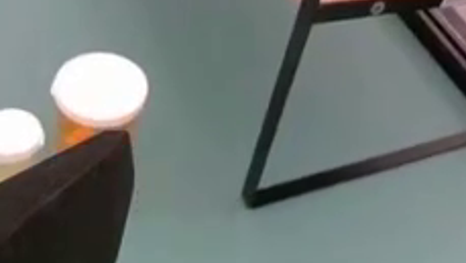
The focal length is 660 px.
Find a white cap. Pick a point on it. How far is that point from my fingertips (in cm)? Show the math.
Where the fingertips would meet: at (368, 154), depth ≈ 10.9 cm
White cap: at (100, 82), depth ≈ 32.5 cm
Forward = object depth − fingertip depth = 32.5 − 10.9 = 21.6 cm
Right of the fingertips ≈ -11.1 cm
Down from the fingertips ≈ 0.2 cm
Straight-line distance = √(forward² + right² + down²) = √(21.6² + (-11.1)² + 0.2²) = 24.3 cm
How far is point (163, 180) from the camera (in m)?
0.368
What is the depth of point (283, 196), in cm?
38.1
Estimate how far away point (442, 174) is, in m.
0.431
